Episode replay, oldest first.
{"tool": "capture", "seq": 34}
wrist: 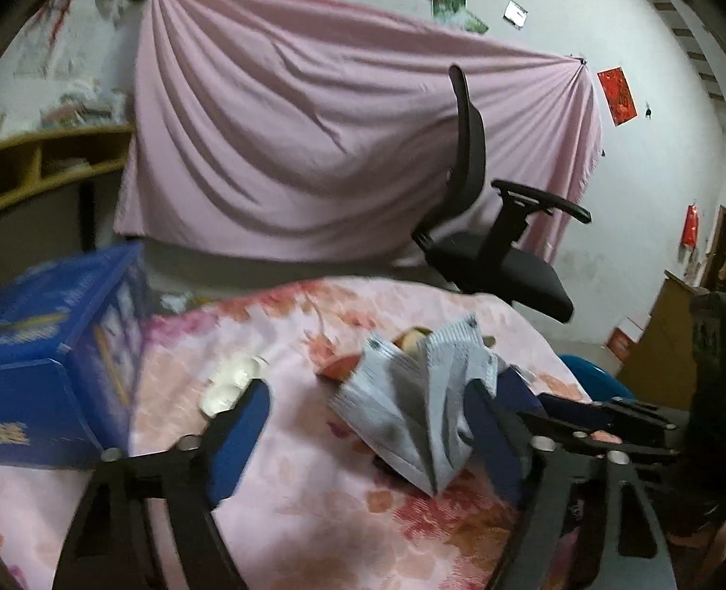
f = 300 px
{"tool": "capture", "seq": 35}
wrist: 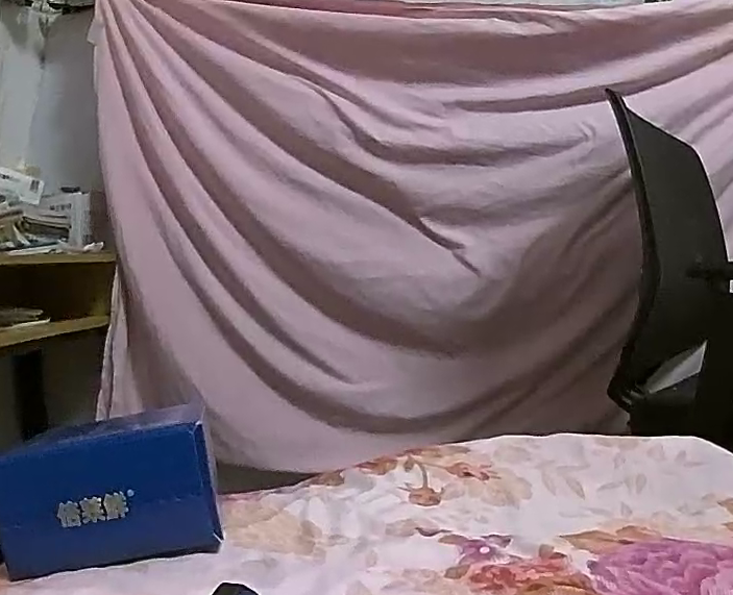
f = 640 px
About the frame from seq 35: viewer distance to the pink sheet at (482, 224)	128.9 centimetres
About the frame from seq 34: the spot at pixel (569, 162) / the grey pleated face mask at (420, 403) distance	136.5 centimetres
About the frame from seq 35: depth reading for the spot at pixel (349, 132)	130.9 centimetres
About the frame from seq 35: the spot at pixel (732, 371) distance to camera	73.1 centimetres
